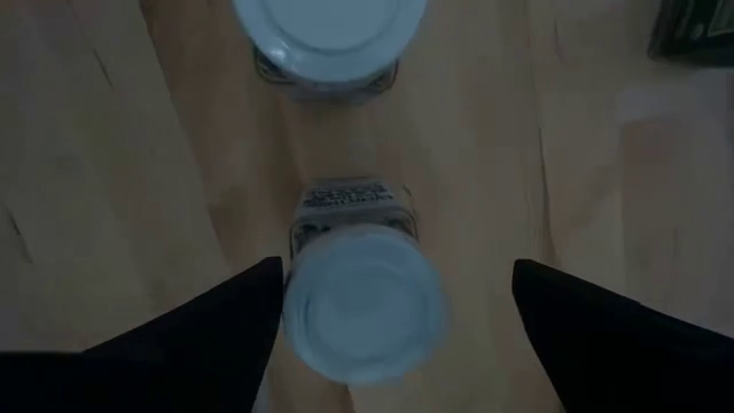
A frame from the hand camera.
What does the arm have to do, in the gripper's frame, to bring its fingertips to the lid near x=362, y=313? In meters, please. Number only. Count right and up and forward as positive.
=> -0.012, -0.006, -0.011
